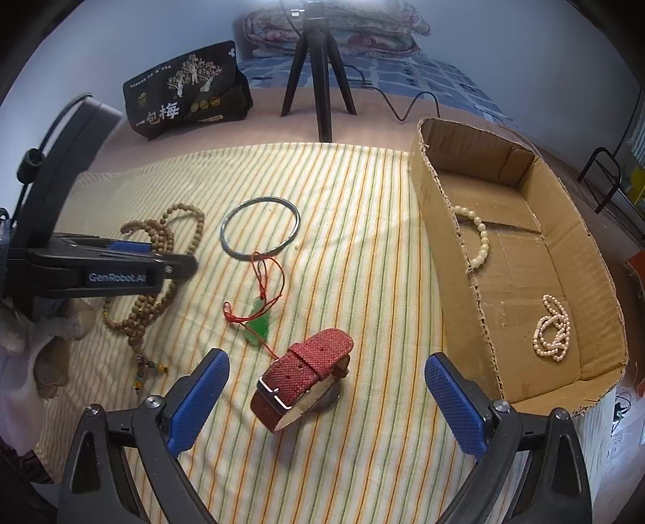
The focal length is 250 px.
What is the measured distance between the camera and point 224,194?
0.747 ft

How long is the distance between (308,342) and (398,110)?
0.413 meters

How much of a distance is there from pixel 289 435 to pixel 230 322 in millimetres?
86

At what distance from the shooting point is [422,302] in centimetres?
16.8

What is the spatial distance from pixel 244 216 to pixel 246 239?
0.091 ft

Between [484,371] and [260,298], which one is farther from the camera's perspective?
[260,298]

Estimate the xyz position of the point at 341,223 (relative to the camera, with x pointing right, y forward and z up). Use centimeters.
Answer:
(1.4, 20.2, 4.6)

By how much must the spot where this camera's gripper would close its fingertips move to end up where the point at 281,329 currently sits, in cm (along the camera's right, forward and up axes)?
(-2.9, 3.2, 0.3)

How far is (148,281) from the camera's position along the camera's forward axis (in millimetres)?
110

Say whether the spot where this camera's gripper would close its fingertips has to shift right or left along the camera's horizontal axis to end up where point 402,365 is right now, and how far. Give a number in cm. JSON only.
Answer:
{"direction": "right", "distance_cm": 4.9}

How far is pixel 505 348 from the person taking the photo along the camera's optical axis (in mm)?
142

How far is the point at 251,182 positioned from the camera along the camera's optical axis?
234 mm

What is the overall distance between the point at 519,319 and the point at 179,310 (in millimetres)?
269

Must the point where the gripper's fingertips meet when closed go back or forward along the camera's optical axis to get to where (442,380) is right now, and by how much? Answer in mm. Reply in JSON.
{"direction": "back", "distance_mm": 39}

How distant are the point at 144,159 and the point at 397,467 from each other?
0.491 metres

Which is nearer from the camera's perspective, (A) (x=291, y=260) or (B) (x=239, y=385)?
(B) (x=239, y=385)

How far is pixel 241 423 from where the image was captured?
131mm

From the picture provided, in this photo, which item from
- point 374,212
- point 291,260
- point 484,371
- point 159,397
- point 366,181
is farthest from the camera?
point 366,181

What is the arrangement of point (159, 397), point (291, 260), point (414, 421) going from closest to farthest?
point (159, 397) < point (414, 421) < point (291, 260)

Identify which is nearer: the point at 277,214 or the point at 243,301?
the point at 243,301

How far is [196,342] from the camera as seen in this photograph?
0.510ft

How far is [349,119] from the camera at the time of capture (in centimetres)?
31.9

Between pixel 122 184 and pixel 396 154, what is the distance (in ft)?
1.260

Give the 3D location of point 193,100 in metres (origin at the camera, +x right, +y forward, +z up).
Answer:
(-0.210, 0.278, 0.289)

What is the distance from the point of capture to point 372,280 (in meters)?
0.177

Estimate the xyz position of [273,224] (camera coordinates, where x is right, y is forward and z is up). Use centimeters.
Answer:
(-4.4, 20.5, 4.7)

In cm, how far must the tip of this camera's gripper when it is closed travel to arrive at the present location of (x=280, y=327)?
4.5
